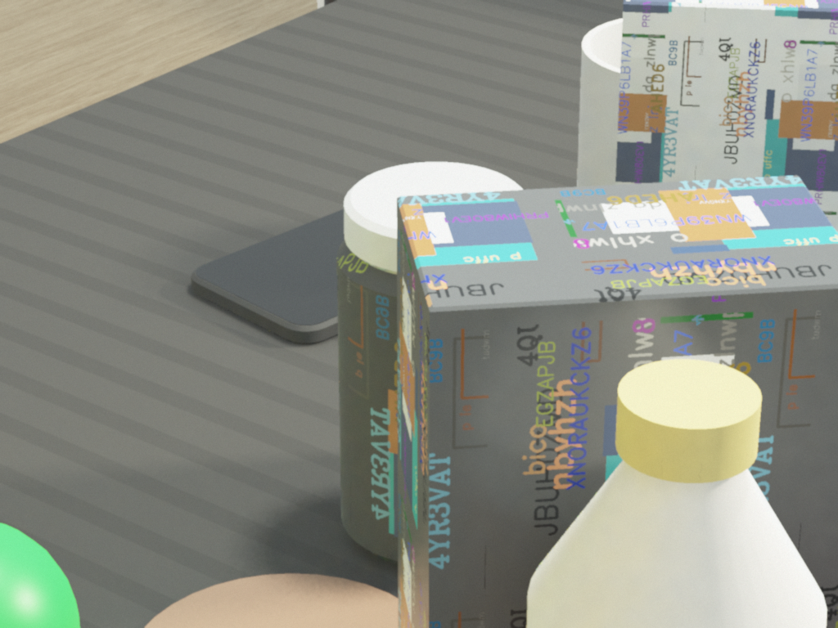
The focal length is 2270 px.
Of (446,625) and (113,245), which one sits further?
(113,245)

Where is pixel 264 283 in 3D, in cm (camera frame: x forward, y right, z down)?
(89.2, -6.1, -1.2)

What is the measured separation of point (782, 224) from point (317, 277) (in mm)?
369

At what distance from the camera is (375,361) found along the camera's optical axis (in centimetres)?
69.2

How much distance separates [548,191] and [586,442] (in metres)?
0.071

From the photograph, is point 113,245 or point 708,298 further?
point 113,245

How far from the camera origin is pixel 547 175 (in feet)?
3.301

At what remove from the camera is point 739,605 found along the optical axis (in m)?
0.474

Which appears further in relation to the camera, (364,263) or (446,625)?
(364,263)

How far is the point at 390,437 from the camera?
70.1 cm

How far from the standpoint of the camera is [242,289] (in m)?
0.887

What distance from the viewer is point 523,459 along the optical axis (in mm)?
531

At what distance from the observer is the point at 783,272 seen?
52.7 centimetres

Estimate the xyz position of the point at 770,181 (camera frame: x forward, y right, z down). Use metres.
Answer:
(0.573, 0.089, -0.033)

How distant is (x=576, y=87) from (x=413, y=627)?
55.5cm

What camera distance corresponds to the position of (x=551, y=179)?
1.002 metres

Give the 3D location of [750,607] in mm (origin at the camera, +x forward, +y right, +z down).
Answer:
(475, 69, 62)

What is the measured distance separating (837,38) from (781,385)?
162 millimetres

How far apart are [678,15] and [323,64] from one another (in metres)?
0.488

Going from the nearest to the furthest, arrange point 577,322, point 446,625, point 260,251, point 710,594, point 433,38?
point 710,594 < point 577,322 < point 446,625 < point 260,251 < point 433,38

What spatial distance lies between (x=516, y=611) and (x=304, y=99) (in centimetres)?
56.9

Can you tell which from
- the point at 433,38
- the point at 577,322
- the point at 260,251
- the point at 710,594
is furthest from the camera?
the point at 433,38

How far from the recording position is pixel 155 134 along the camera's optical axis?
41.24 inches
